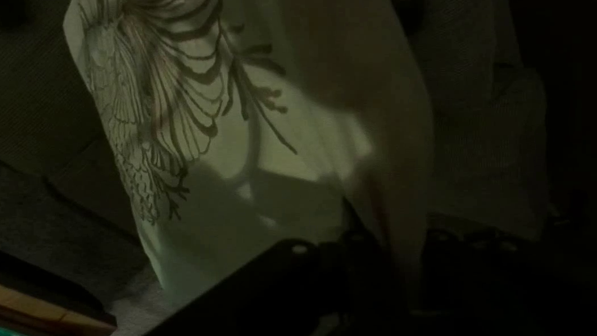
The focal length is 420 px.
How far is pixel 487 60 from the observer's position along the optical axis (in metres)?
0.756

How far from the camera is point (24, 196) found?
1.239m

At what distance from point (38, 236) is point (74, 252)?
0.425ft

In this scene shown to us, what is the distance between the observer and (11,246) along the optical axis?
1.282 metres

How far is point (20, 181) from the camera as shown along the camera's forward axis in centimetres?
121.3

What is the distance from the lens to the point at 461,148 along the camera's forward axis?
91.2 centimetres

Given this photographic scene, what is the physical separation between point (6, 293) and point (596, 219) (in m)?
1.399

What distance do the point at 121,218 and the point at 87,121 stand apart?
0.841ft

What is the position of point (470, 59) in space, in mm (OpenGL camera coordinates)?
(310, 196, -749)

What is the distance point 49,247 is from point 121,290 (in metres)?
0.332

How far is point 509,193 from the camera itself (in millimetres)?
987

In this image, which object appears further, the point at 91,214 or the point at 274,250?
the point at 91,214

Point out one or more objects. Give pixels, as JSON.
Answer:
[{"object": "pillow", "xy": [191, 76]}]

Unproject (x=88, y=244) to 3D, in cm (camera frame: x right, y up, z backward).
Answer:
(-70.8, -25.8, -141.7)

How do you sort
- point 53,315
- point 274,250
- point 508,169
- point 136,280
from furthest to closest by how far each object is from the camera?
point 136,280, point 508,169, point 53,315, point 274,250

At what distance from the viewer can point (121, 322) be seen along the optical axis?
1.641 metres

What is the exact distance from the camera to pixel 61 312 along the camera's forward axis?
681mm

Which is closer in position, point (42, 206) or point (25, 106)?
point (25, 106)
